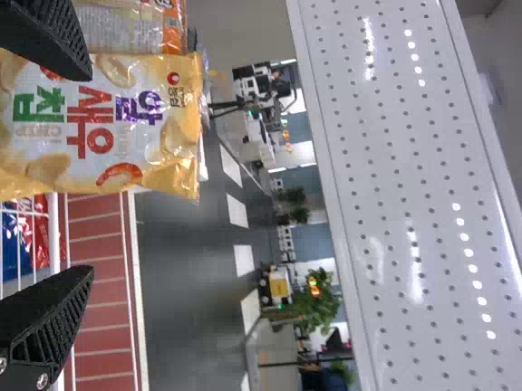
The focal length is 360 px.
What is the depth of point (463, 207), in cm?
36.7
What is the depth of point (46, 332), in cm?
11.8
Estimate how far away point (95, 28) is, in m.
0.430
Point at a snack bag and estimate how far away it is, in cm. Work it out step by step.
Position in the image: (111, 133)
Opposite edges: (91, 193), (96, 54)
Size in the image = √((96 − 91)² + (193 − 54)²) = 139 px
Real size ≈ 15.9 cm
Depth = focal length × real size ÷ size in the image = 360 × 15.9 ÷ 139 = 41.2 cm
